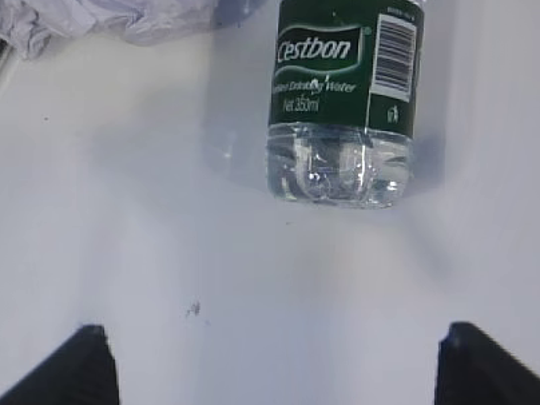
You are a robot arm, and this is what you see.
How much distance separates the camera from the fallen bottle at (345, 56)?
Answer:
Approx. 25.5 cm.
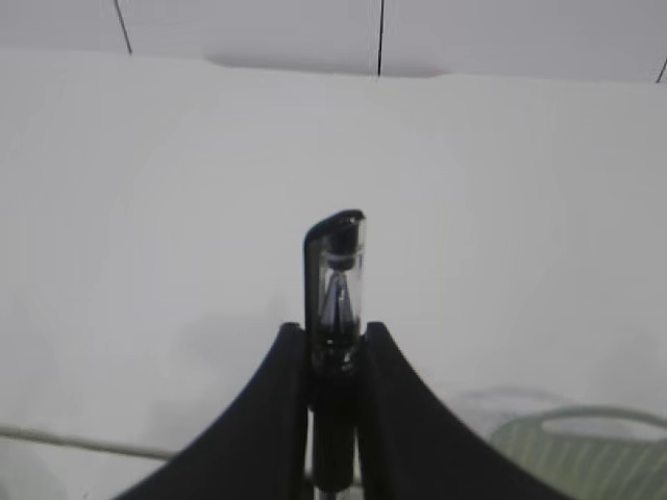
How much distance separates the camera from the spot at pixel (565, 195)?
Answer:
Approx. 55.1 cm.
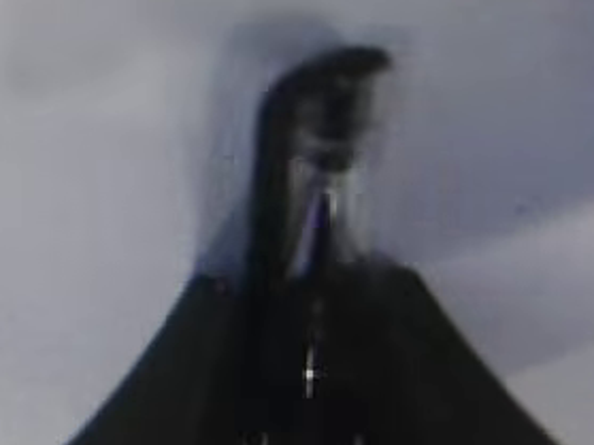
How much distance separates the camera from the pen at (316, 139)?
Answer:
Approx. 11.0 cm.
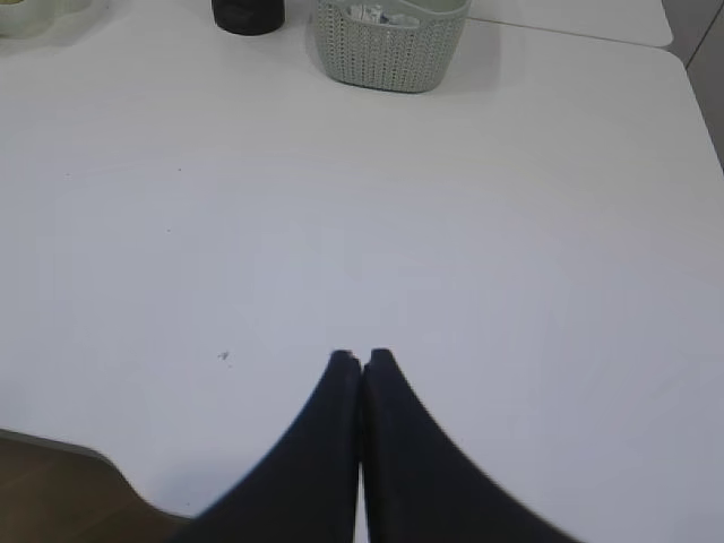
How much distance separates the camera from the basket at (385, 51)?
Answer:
Approx. 52.3 cm.
